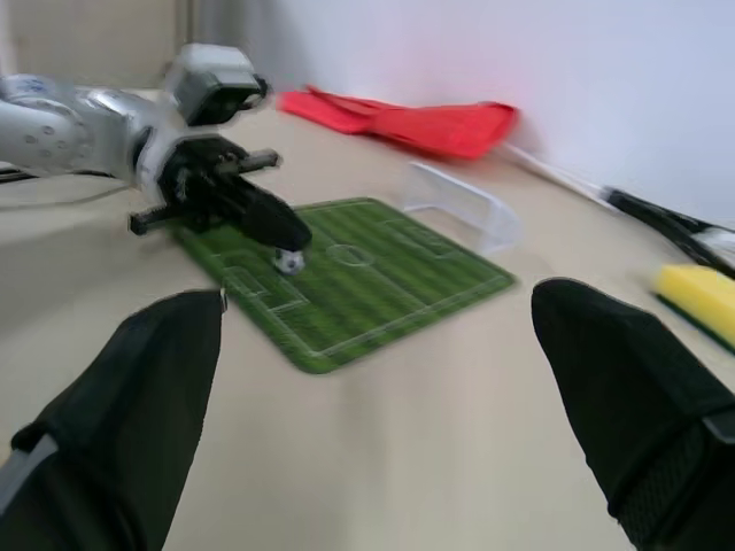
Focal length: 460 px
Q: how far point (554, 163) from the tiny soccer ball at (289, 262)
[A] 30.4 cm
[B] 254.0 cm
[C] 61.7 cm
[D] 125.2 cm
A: [C] 61.7 cm
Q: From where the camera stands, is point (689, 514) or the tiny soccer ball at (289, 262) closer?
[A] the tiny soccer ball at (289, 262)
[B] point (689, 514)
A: [B] point (689, 514)
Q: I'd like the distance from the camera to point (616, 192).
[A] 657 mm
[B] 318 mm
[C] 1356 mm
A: [A] 657 mm
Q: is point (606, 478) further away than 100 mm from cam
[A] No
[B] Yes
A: [A] No
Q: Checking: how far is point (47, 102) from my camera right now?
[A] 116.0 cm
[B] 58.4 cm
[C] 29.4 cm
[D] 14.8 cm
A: [C] 29.4 cm
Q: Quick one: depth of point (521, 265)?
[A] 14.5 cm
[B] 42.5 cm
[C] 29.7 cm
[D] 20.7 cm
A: [B] 42.5 cm
